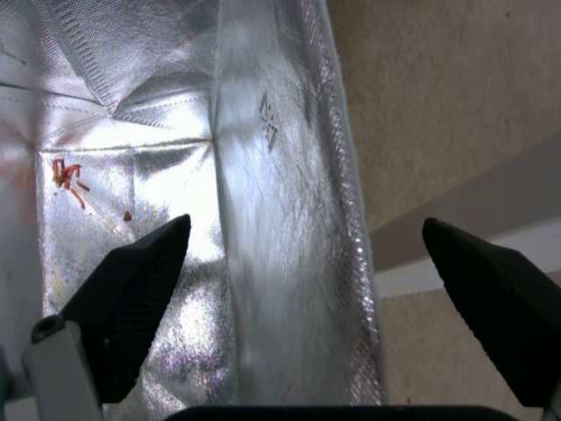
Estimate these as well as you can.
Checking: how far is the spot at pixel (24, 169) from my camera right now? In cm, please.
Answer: 28.1
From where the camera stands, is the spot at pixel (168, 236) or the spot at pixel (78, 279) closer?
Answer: spot at pixel (168, 236)
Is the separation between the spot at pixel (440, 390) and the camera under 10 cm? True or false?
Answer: false
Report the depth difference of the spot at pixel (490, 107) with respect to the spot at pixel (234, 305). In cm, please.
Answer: 17.1
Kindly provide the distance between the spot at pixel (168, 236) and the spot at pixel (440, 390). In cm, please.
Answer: 37.9
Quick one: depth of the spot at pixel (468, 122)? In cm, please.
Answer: 45.6
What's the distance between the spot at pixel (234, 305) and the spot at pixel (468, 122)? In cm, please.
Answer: 42.9
